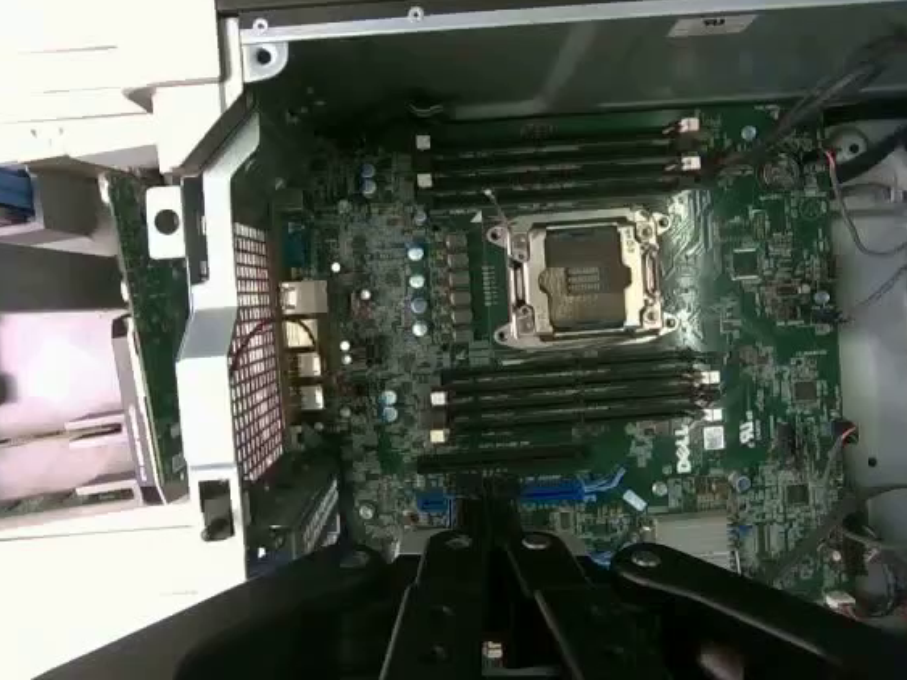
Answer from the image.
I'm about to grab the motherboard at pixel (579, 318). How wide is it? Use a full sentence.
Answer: The motherboard at pixel (579, 318) is roughly 30.4 centimetres across.
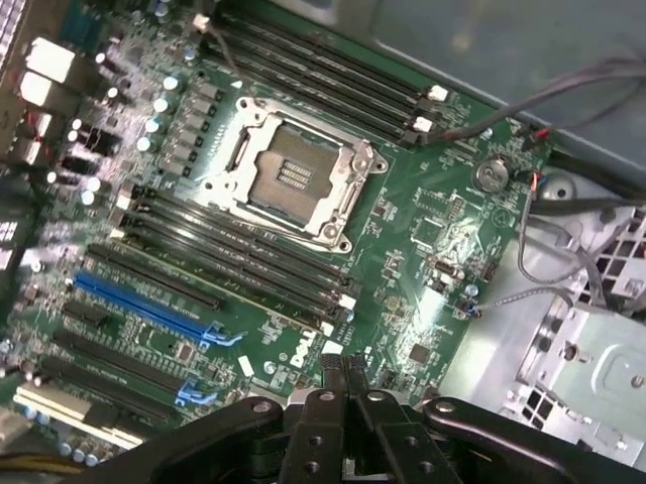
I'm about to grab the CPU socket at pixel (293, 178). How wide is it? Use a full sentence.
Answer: The CPU socket at pixel (293, 178) is roughly 9.3 centimetres across.
